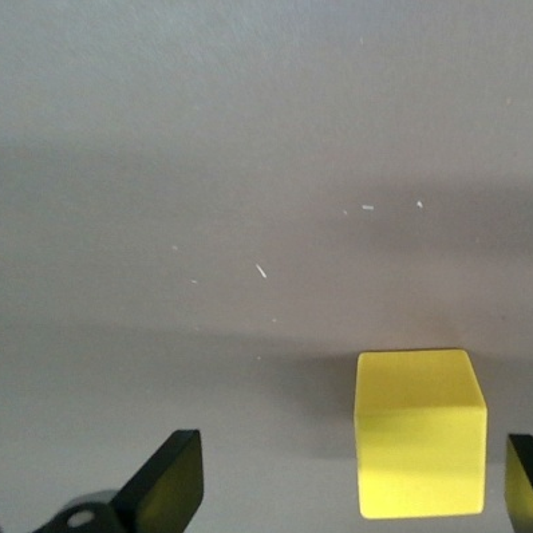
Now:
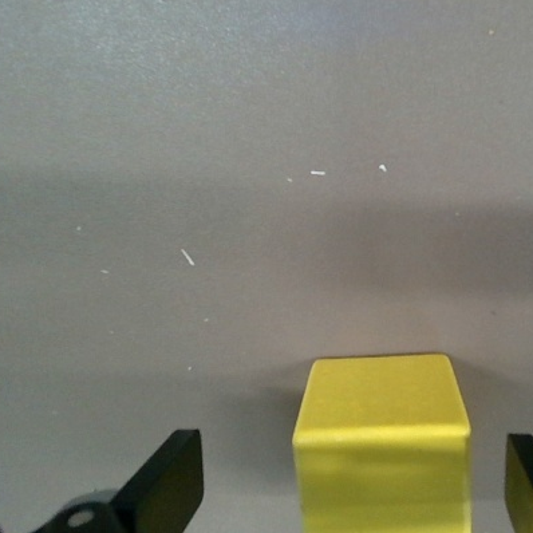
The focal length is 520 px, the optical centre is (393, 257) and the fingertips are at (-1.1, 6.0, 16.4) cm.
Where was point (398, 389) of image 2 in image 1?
[428, 377]
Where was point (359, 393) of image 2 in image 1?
[399, 380]
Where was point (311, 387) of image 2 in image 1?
[360, 374]
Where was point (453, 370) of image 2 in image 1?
[471, 362]
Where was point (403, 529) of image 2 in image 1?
[434, 484]
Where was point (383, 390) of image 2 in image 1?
[418, 378]
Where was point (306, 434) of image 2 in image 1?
[360, 413]
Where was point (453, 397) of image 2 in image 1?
[472, 384]
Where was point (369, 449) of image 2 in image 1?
[408, 425]
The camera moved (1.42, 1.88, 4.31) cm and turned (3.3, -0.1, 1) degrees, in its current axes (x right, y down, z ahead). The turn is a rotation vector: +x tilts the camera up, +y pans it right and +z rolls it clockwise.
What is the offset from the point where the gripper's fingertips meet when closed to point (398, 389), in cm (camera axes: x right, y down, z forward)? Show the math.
Match in image 1: (428, 377)
Lens distortion: small
With the camera's turn undone = (428, 377) rotated by (-3.3, 0.1, -1) degrees = (432, 408)
Disparity in x = 432 - 398 = 34 px
Pixels from centre = 432 - 393 = 39 px
Depth = (focal length * move right - pixels from centre * move ahead) / disparity = (520 * 1.42 - 39 * 4.31) / 34 = (738.4 - 168.09) / 34 = 570.31 / 34 = 16.8 cm
Right of the camera = (x - centre x) * depth / focal length = (398 - 393) * 16.8 / 520 = 0.2 cm
Down from the camera = (y - centre y) * depth / focal length = (389 - 257) * 16.8 / 520 = 4.3 cm
Offset = (right, down, depth) - fingertips = (0.2, 4.3, 16.8) - (-1.1, 6.0, 16.4) = (1.3, -1.7, 0.4) cm
Between the fingers? maybe
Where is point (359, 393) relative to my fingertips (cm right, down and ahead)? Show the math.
Match in image 1: (399, 380)
Lens distortion: small
With the camera's turn undone = (399, 380) rotated by (-3.3, 0.1, -1) degrees = (402, 412)
Disparity in x = 402 - 359 = 43 px
Pixels from centre = 402 - 393 = 9 px
Depth = (focal length * move right - pixels from centre * move ahead) / disparity = (520 * 1.42 - 9 * 4.31) / 43 = (738.4 - 38.79) / 43 = 699.61 / 43 = 16.3 cm
Right of the camera = (x - centre x) * depth / focal length = (359 - 393) * 16.3 / 520 = -1.1 cm
Down from the camera = (y - centre y) * depth / focal length = (393 - 257) * 16.3 / 520 = 4.3 cm
Offset = (right, down, depth) - fingertips = (-1.1, 4.3, 16.3) - (-1.1, 6.0, 16.4) = (0.0, -1.7, -0.1) cm
Between the fingers? maybe
